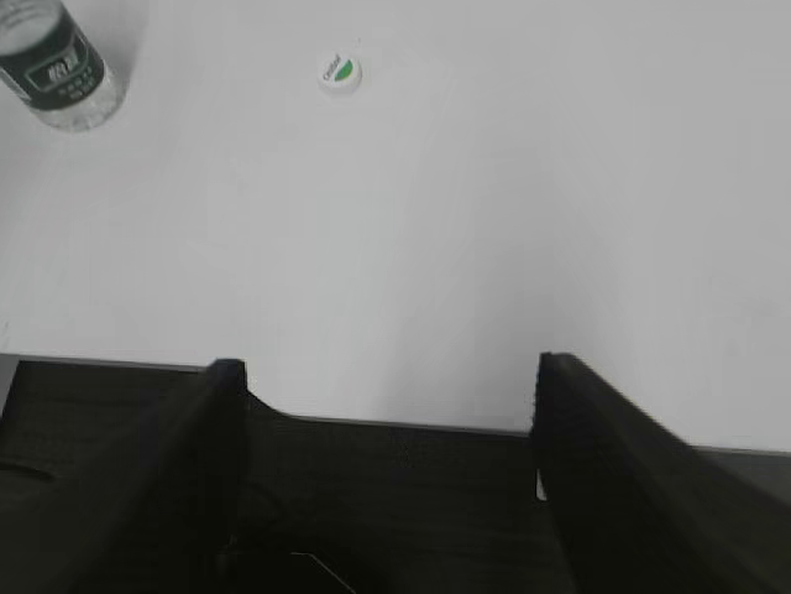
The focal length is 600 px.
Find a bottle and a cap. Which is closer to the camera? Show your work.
Bottle: pixel (56, 69), depth ~ 38.2 cm
Cap: pixel (340, 72), depth ~ 42.8 cm
Depths: 38.2 < 42.8
Closer: bottle
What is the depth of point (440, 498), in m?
1.009
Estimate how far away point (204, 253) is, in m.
0.384
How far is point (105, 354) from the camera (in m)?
0.359
